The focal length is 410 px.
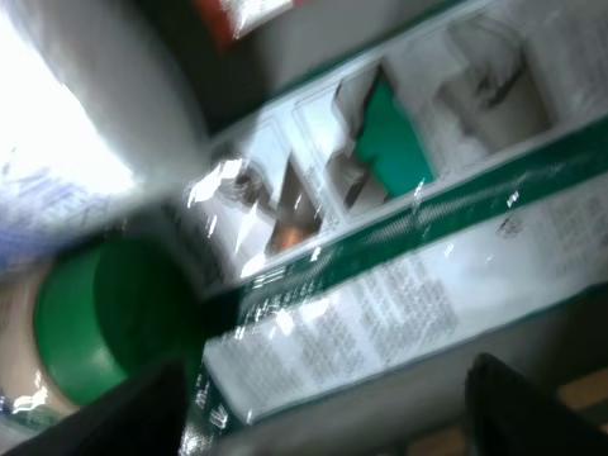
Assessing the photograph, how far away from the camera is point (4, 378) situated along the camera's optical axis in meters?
0.138

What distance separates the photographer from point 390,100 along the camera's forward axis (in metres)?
0.154

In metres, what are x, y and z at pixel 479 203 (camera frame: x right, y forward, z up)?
(0.070, 0.161, 0.010)

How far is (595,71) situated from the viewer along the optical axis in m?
0.144

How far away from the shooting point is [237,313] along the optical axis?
0.617 feet

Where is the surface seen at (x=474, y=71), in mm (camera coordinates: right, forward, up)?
(63, 149, 58)

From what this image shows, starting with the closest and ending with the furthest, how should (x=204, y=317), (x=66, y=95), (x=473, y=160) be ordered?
(x=66, y=95) < (x=473, y=160) < (x=204, y=317)

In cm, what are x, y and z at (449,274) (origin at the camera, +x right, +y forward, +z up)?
(6.2, 17.2, -2.0)

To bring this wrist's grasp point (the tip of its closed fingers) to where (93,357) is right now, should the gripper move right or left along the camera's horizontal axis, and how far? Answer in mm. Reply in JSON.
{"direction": "left", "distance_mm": 71}

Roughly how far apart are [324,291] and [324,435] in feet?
0.269

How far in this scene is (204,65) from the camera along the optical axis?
0.539 ft

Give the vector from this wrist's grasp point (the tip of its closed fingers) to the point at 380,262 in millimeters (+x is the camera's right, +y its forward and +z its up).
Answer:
(28, 78, 19)

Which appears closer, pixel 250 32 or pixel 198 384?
pixel 250 32

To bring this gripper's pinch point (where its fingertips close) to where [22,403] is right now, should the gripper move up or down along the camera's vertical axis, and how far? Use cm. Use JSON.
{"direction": "down", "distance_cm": 2.4}

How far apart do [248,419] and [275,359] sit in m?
0.043

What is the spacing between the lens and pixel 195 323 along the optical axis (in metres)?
0.183

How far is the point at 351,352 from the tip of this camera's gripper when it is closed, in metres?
0.098

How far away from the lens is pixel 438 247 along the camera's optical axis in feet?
0.552

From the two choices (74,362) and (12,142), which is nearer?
(12,142)

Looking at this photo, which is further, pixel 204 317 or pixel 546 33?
pixel 204 317

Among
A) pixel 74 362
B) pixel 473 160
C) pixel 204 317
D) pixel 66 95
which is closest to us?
pixel 66 95

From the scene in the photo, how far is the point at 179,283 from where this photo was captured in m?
0.182

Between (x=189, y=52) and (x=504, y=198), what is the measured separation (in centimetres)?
13.7

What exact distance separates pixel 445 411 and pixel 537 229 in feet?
0.313

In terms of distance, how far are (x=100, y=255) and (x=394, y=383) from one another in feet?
0.455

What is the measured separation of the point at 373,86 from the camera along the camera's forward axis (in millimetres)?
154

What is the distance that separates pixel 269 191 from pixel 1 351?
10.6cm
